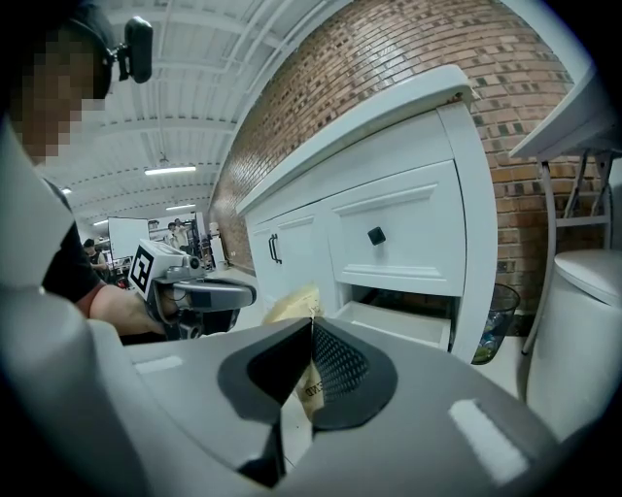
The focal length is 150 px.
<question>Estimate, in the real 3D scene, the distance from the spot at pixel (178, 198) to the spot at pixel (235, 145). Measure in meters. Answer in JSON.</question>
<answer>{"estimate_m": 3.37}</answer>
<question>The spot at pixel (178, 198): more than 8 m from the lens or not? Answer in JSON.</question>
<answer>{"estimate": false}</answer>
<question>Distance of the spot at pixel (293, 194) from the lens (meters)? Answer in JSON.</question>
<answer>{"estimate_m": 0.45}</answer>
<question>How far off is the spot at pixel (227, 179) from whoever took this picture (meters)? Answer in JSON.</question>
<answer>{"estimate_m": 2.71}</answer>
